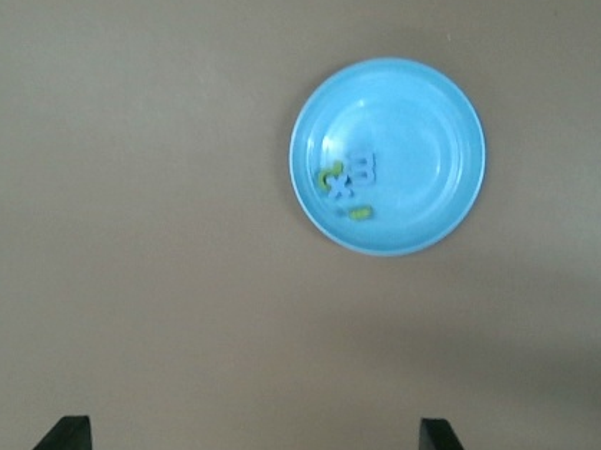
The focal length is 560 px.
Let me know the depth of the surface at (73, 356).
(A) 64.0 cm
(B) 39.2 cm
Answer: A
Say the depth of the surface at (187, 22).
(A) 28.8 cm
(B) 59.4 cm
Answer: B
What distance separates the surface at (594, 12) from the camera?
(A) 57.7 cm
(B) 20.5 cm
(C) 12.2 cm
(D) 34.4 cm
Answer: A
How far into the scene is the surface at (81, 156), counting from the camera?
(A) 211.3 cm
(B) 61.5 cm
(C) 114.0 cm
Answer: B
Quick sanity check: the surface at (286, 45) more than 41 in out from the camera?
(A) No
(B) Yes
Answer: A
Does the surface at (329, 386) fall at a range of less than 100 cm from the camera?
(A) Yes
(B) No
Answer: A
